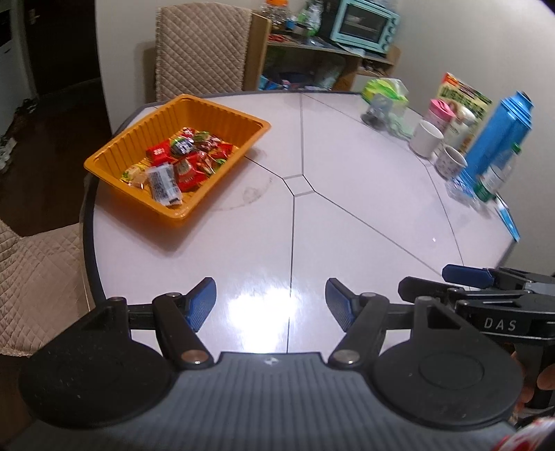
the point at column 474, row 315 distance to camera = 101 mm.
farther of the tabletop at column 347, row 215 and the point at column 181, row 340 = The tabletop at column 347, row 215.
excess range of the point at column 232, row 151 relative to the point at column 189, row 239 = 127 mm.
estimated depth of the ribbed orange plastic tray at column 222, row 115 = 478 mm.
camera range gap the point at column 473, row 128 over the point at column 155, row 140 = 180 mm.
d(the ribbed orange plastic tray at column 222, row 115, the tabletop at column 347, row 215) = 308 mm.
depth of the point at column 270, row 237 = 393 mm.
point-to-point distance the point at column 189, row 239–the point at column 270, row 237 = 121 mm.
